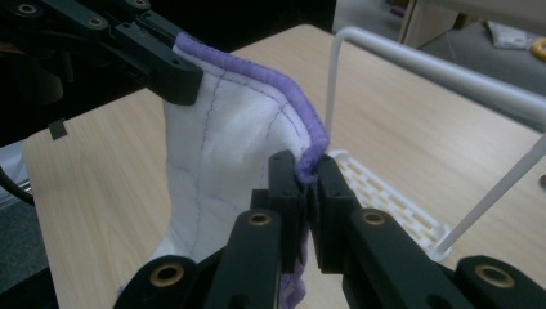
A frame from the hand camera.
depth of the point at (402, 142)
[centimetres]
~39.7 centimeters
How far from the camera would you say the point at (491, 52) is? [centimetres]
~167.1 centimeters
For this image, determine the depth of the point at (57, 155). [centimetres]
~41.0 centimeters
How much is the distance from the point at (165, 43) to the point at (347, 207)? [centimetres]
~11.9 centimeters
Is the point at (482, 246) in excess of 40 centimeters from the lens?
no
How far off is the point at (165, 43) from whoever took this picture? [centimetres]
~13.8 centimeters
